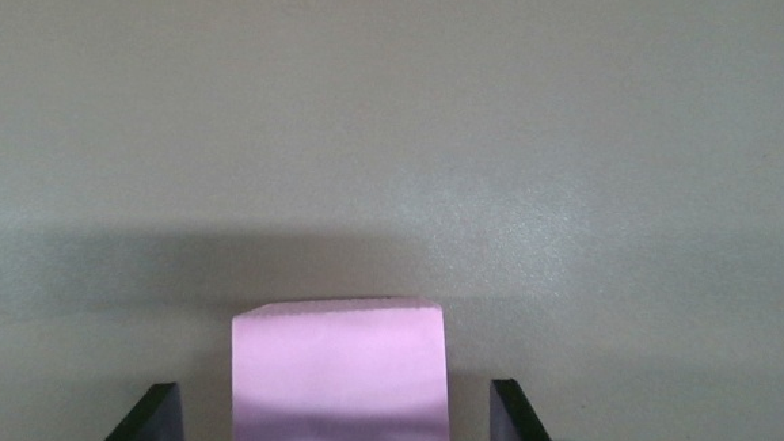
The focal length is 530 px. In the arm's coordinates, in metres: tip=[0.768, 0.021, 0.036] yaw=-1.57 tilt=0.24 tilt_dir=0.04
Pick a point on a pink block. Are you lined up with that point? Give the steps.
Pink block: pixel (343, 429)
Where the gripper would land: (337, 388)
Gap right in the image ≈ 0.004 m
Gap up in the image ≈ -0.005 m
Image right, in the arm's axes = (cos(yaw), sin(yaw)) = (cos(-1.57), sin(-1.57)) = (0.001, -1.000)
Image up, in the arm's axes = (-sin(yaw), cos(yaw)) = (1.000, 0.001)
Move = gap right × image right + gap up × image up = 0.004 × (0.001, -1.000) + (-0.005) × (1.000, 0.001) = (-0.005, -0.004) m
New position = tip + move = (0.768, 0.021) + (-0.005, -0.004) = (0.763, 0.017) m
Length of the move = √((-0.005)² + (-0.004)²) = 0.006 m
Lined up (within 0.02 m)? 0.006 < 0.02, so yes
